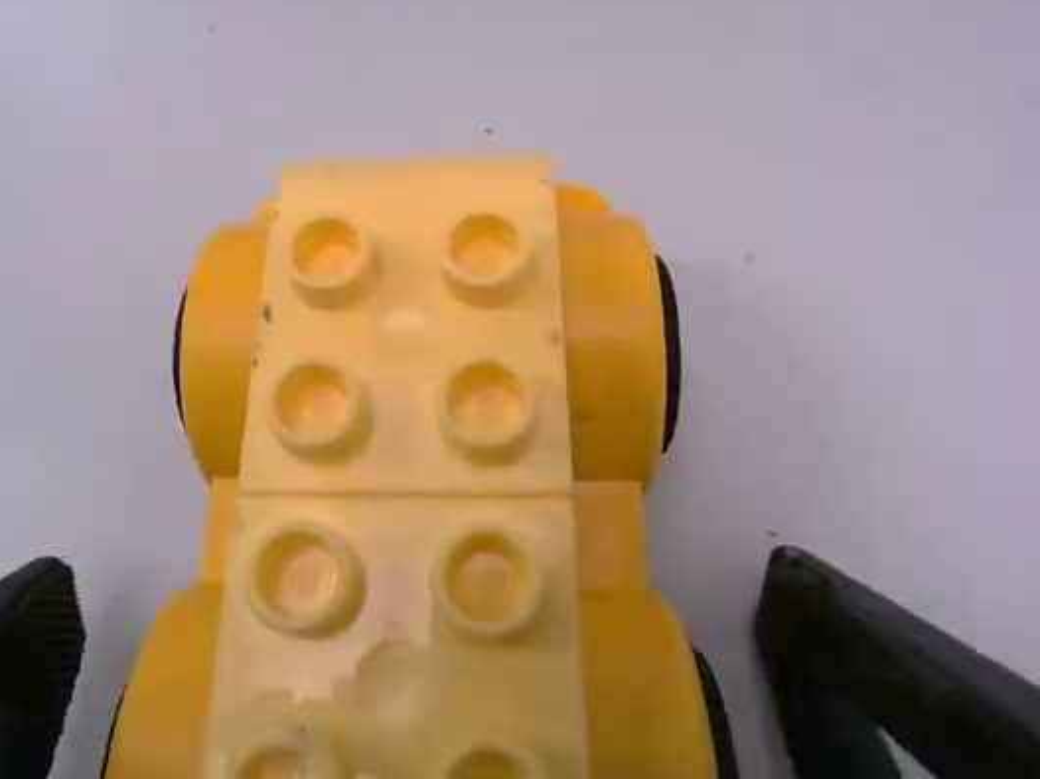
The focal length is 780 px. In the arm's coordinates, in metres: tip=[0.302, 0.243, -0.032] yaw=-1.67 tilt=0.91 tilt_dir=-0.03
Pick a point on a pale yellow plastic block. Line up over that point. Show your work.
Pale yellow plastic block: at (401, 630)
Spot straight below the gripper: (416, 598)
Error right in the picture ≈ 0.002 m
Error up in the picture ≈ -0.006 m
Picture right, in the arm's axes = (cos(yaw), sin(yaw)) = (cos(-1.67), sin(-1.67)) = (-0.099, -0.995)
Picture up, in the arm's axes = (-sin(yaw), cos(yaw)) = (0.995, -0.099)
Move = error right × picture right + error up × picture up = 0.002 × (-0.099, -0.995) + (-0.006) × (0.995, -0.099) = (-0.006, -0.001) m
Goal = tip + move = (0.302, 0.243) + (-0.006, -0.001) = (0.296, 0.242) m
Distance to move = √((-0.006)² + (-0.001)²) = 0.006 m
Already lined up (within 0.02 m)? 0.006 < 0.02, so yes
